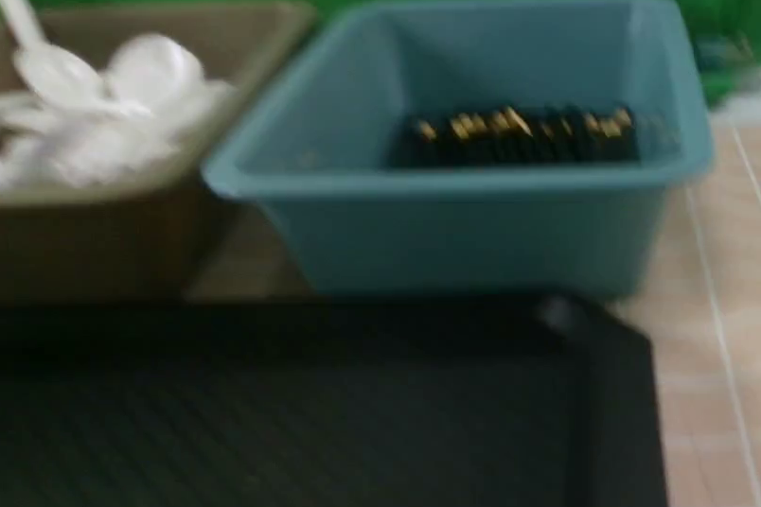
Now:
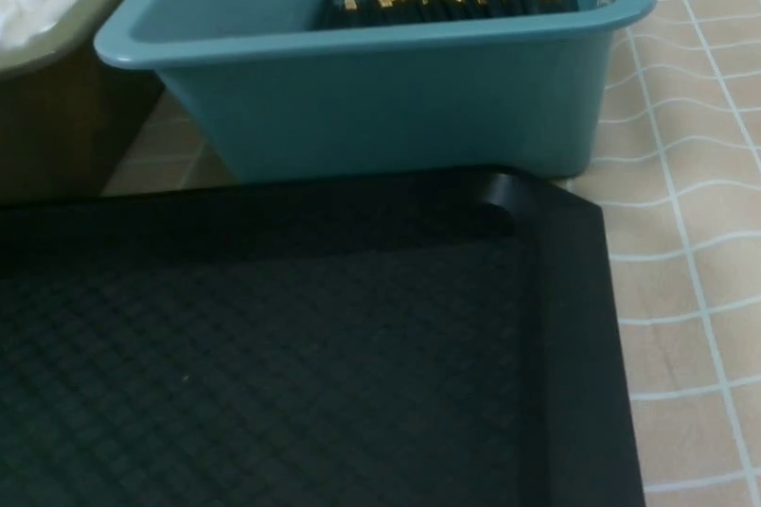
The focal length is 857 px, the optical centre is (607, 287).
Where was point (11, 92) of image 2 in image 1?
[123, 205]
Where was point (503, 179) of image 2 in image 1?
[559, 303]
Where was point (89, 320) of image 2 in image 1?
[168, 416]
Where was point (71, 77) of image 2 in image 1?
[176, 193]
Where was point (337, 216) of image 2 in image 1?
[402, 329]
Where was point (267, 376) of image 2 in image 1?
[328, 480]
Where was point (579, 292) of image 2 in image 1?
[626, 415]
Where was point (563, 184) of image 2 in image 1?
[614, 308]
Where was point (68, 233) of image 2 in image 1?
[156, 333]
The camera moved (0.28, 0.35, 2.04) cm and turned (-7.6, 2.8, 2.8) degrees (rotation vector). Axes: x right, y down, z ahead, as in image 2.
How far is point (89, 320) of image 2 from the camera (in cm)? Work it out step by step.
Same point in image 1: (168, 416)
Lens distortion: small
Without the rotation = (168, 416) rotated by (7.6, -2.8, -2.8) degrees = (124, 326)
Parallax in x = 124 - 89 = 35 px
Pixels from centre = 124 - 607 = -483 px
Depth = (focal length × move right - pixels from centre × move ahead) / parallax = (857 × 0.28 - (-483) × 2.04) / 35 = (239.96 - (-985.32)) / 35 = 1225.28 / 35 = 35.0 cm
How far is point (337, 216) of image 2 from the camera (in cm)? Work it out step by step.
Same point in image 1: (402, 329)
Lens distortion: small
Without the rotation = (402, 329) rotated by (7.6, -2.8, -2.8) degrees = (356, 226)
Parallax in x = 356 - 337 = 19 px
Pixels from centre = 356 - 607 = -251 px
Depth = (focal length × move right - pixels from centre × move ahead) / parallax = (857 × 0.28 - (-251) × 2.04) / 19 = (239.96 - (-512.04)) / 19 = 752 / 19 = 39.6 cm
